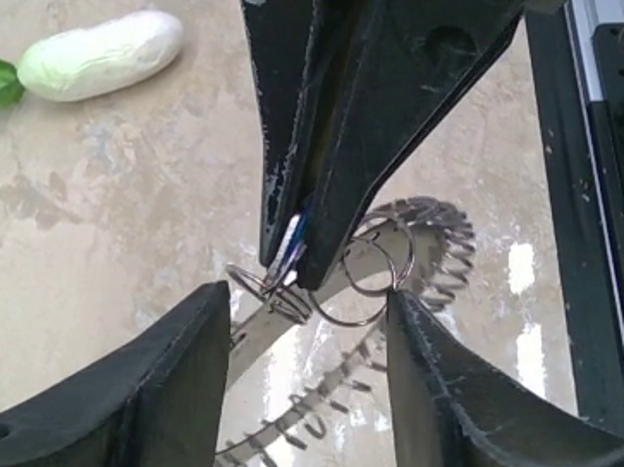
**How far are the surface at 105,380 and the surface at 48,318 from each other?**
about 41.5 cm

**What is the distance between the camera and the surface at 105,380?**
about 9.4 cm

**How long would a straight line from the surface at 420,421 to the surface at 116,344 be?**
about 40.7 cm

